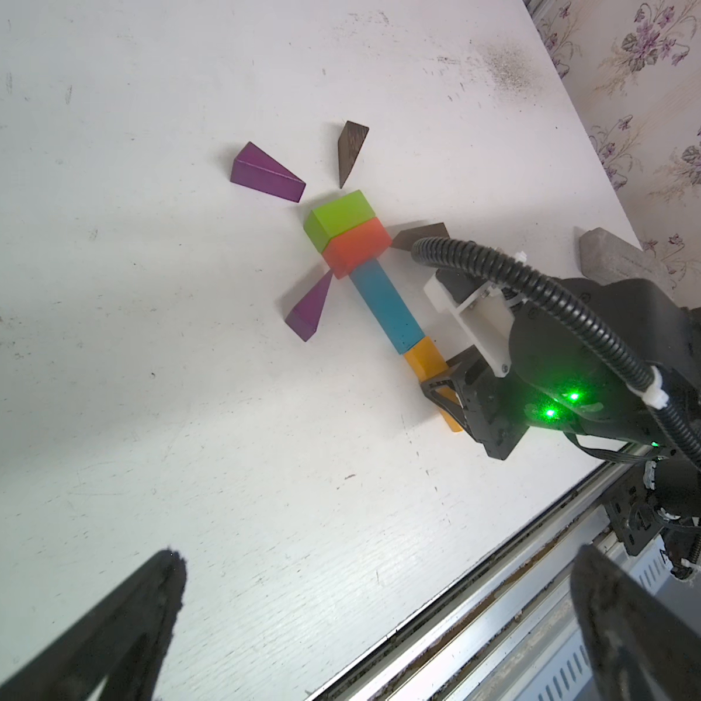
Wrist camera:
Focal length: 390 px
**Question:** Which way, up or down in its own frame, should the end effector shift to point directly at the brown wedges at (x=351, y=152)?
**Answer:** up

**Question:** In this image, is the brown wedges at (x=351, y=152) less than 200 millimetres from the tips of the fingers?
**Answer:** no

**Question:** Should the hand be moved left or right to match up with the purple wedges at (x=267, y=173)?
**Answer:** left

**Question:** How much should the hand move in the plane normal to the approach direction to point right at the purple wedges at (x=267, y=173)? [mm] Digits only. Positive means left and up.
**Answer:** (98, 58)

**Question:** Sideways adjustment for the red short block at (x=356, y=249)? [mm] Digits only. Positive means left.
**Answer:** 21

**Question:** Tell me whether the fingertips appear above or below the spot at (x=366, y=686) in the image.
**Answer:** above

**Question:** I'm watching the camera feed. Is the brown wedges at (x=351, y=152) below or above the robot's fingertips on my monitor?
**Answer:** above

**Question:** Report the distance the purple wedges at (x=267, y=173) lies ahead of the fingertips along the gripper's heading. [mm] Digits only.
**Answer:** 313

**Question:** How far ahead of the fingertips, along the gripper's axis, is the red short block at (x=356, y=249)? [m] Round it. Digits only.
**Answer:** 0.30

